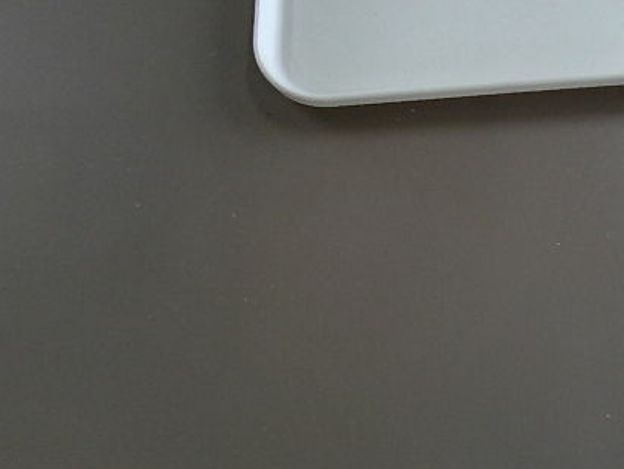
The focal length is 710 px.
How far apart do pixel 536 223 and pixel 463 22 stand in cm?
10.3

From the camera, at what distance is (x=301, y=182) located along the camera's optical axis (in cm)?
31.0

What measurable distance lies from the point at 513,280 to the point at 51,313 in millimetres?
196

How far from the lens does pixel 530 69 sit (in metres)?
0.307

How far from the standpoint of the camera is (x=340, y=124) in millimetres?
317

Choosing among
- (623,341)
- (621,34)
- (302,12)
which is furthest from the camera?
(302,12)

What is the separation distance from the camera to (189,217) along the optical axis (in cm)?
31.5

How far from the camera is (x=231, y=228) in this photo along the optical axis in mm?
309

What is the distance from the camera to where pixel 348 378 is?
276mm

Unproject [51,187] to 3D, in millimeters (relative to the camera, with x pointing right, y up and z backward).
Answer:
(-119, 21, -334)

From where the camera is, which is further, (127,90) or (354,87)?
(127,90)

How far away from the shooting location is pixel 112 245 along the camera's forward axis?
1.042 feet

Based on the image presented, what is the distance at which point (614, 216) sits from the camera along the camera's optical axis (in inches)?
10.91

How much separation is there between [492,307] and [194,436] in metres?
0.128

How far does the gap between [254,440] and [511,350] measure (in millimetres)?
106

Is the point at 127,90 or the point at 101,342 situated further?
the point at 127,90

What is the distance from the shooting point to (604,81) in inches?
11.46

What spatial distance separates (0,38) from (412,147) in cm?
21.9

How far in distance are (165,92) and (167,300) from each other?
0.334ft

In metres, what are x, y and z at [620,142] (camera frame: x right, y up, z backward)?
(0.129, 0.038, -0.288)

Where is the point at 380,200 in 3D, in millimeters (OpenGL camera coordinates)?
(29, 14, -300)

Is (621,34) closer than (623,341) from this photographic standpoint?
No

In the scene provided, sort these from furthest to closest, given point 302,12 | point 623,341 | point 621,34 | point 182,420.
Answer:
point 302,12 → point 621,34 → point 182,420 → point 623,341
